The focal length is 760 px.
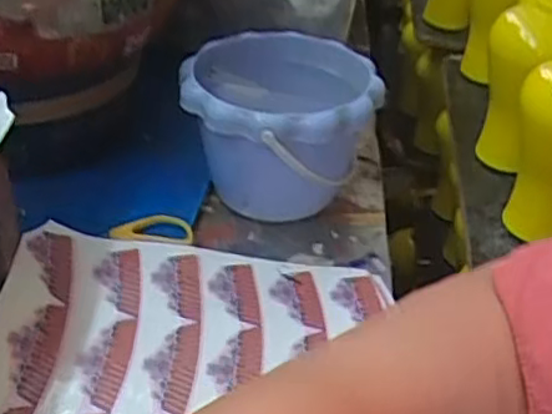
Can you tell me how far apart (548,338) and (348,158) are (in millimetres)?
320

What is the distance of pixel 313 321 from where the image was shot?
0.546 m

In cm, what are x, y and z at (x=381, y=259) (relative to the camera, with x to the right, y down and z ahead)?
(8.5, 4.2, 61.1)

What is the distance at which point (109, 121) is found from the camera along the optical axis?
2.265 ft

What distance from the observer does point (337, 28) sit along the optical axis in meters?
0.876

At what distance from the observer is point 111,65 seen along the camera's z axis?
1.998 ft

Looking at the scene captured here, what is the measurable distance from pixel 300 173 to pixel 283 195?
0.125 ft

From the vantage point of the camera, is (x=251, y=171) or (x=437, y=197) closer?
(x=251, y=171)

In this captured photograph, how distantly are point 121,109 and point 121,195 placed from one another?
7.8cm

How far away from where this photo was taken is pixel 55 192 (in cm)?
65.1

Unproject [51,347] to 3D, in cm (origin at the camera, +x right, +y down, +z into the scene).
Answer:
(-15.0, 9.4, 50.7)

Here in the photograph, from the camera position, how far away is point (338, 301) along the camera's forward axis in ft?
1.851

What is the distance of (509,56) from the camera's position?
0.834 metres

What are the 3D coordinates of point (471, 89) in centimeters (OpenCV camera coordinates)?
(26.0, -15.7, 102.6)

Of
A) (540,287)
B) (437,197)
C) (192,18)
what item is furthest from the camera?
(437,197)

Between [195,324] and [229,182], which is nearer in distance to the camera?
[195,324]

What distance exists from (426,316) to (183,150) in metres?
0.474

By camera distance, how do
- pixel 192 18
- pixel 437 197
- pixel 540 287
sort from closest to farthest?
pixel 540 287, pixel 192 18, pixel 437 197

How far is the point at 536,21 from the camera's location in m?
0.745

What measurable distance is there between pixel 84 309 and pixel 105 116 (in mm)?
210

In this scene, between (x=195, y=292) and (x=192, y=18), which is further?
(x=192, y=18)

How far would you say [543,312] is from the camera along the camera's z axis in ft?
1.029

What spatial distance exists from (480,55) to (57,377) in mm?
858
